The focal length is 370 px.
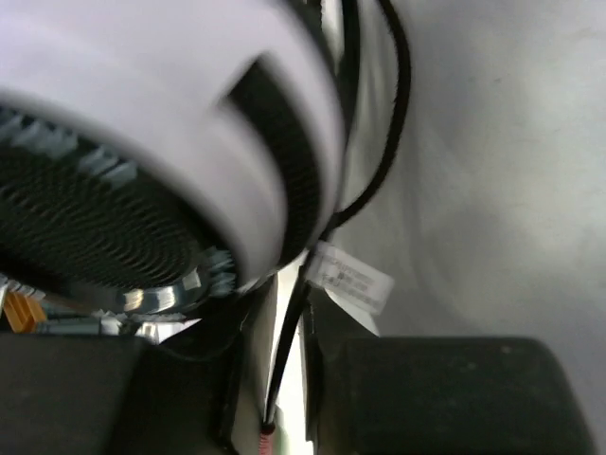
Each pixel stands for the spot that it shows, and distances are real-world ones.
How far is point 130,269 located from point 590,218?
10.0cm

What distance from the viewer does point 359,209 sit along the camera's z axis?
149 millimetres

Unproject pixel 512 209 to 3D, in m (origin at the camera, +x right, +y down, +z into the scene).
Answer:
(0.052, -0.006, 0.092)

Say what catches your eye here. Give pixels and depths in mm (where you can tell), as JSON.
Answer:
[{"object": "earcup", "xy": [142, 190], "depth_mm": 64}, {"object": "small white tag", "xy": [352, 284]}]

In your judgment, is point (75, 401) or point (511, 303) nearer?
point (75, 401)

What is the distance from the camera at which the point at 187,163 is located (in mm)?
62

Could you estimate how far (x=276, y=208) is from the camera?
78mm

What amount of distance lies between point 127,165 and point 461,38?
98 mm

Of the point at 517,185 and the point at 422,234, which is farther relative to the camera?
the point at 422,234

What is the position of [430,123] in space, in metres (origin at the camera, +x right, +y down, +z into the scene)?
(0.040, -0.035, 0.117)

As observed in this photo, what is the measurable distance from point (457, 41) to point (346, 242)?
84 mm

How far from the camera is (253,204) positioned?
0.239 ft

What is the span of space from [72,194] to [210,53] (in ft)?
0.119

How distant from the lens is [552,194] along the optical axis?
0.083 metres

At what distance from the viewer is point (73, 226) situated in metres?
0.075

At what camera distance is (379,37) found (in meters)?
0.141

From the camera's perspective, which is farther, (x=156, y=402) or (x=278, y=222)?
(x=278, y=222)

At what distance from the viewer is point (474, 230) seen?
0.333 ft
